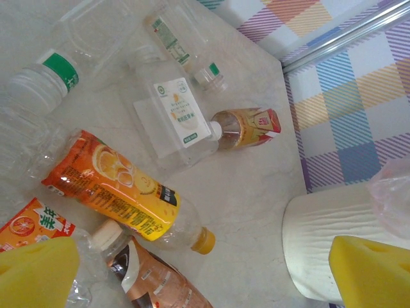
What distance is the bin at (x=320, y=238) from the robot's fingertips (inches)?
About 17.2 in.
